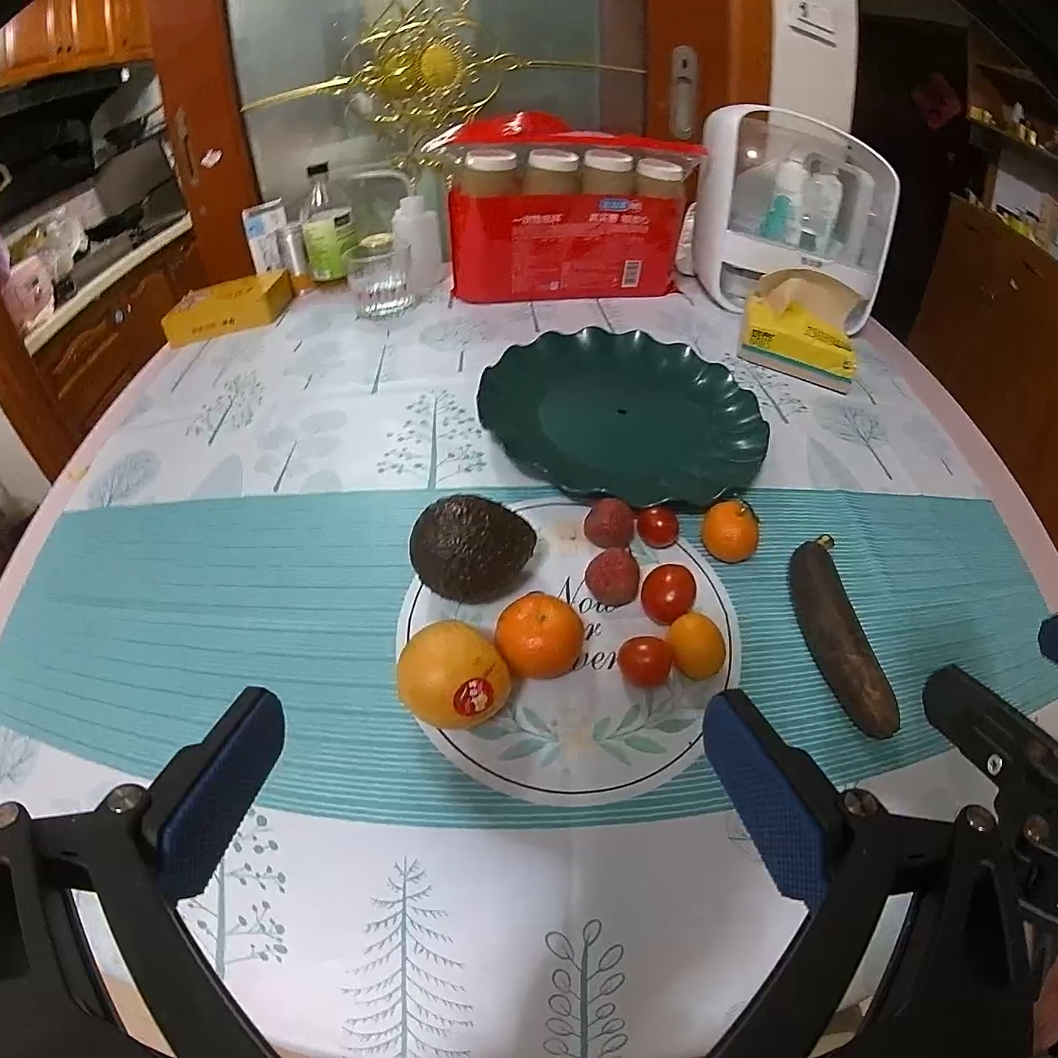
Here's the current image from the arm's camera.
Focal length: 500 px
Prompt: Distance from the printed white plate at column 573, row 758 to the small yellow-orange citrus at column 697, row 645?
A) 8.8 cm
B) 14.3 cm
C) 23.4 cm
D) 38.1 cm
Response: A

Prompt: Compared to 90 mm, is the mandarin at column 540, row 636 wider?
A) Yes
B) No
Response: B

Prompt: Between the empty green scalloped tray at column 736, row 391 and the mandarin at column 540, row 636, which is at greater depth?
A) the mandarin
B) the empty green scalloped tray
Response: B

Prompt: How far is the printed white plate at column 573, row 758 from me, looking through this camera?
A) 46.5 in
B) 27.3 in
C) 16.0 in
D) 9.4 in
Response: D

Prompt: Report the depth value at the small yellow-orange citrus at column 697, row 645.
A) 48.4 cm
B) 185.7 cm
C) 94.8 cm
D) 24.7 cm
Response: D

